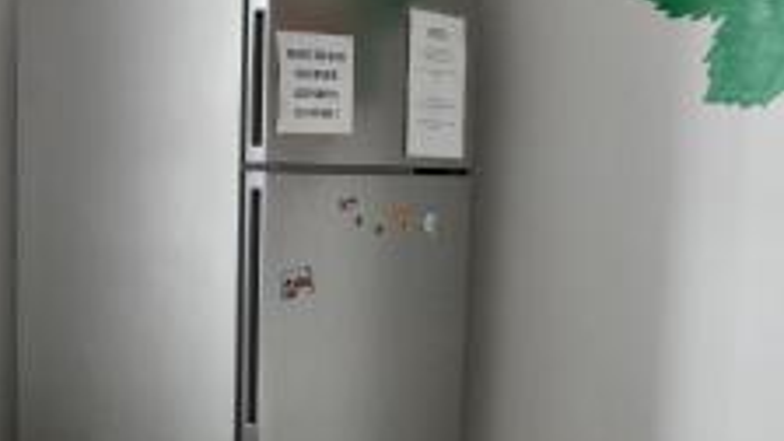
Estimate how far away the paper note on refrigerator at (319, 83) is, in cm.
270.3
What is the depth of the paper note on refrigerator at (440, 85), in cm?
295.1
